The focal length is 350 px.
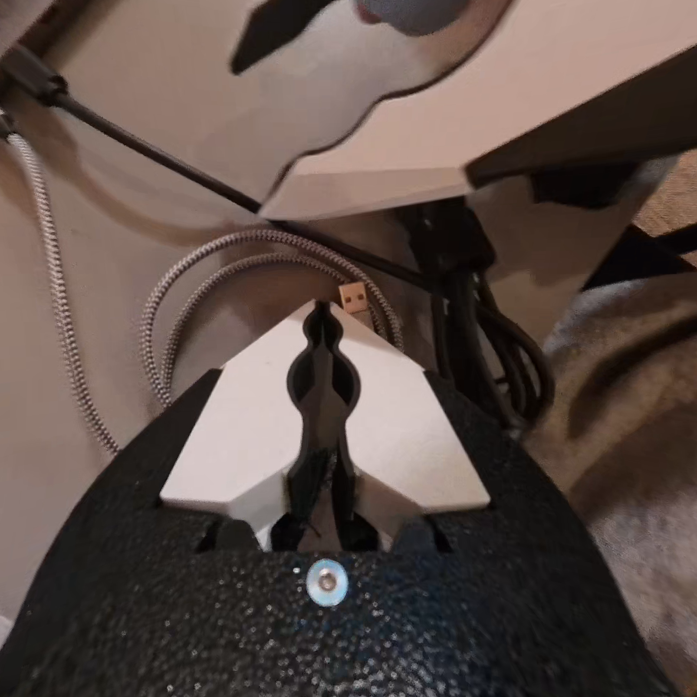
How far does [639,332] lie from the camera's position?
240mm

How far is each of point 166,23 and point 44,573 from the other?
0.188 meters

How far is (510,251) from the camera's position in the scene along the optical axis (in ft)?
0.550

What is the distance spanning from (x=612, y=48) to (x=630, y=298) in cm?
24.2

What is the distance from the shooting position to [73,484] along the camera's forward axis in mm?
140

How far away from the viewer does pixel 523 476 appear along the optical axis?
0.072m

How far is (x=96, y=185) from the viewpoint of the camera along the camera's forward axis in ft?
0.437

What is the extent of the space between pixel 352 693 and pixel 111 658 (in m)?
0.029

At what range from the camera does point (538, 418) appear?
134mm

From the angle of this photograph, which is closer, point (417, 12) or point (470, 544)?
point (470, 544)

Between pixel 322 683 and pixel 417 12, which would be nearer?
pixel 322 683

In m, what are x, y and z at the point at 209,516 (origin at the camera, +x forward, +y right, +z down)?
(0.061, -0.025, 0.030)

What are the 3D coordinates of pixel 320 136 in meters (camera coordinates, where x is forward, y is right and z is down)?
(0.148, -0.013, -0.092)

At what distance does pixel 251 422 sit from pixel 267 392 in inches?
0.40

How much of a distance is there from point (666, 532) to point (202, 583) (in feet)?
0.839

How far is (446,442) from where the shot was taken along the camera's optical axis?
3.06 inches

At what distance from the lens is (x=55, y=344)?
13.5cm

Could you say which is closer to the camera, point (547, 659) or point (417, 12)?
point (547, 659)

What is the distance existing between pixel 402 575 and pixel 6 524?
0.581 feet

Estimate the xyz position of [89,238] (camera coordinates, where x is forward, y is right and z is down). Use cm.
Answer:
(13.4, -10.7, -4.5)

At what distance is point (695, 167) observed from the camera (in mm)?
982
